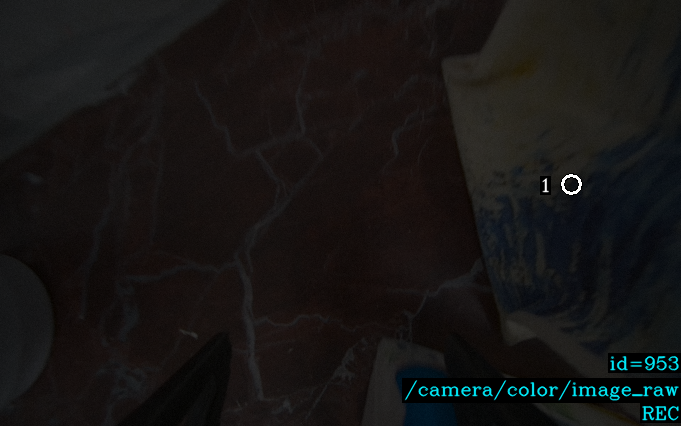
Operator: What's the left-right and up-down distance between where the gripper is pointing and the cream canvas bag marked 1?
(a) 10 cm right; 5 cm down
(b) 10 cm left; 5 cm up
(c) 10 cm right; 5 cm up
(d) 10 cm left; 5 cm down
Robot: c
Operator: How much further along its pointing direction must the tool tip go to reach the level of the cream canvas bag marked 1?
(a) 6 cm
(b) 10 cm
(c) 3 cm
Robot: c
